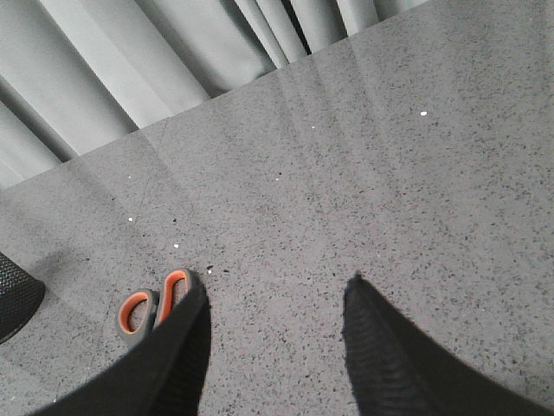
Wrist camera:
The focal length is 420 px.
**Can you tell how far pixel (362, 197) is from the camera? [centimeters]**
approx. 35.8 cm

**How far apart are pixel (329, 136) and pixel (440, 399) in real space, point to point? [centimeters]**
approx. 39.3 cm

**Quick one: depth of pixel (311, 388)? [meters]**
approx. 0.260 m

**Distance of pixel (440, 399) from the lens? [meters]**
approx. 0.063 m

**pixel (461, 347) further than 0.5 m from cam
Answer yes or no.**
no

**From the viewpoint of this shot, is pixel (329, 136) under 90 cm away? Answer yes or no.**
yes

